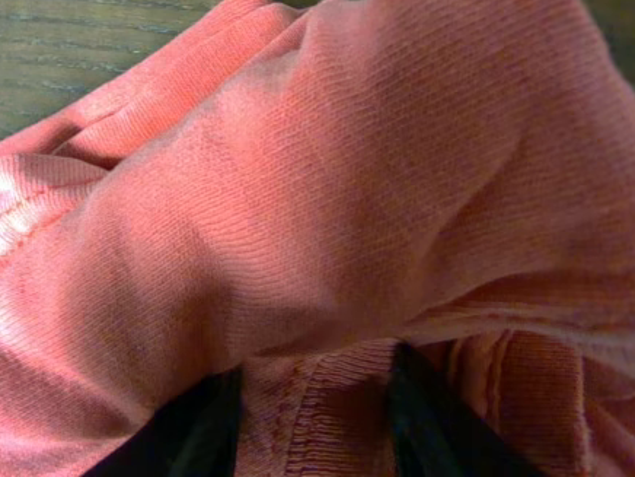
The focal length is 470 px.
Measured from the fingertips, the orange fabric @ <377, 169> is 5.2 centimetres away.
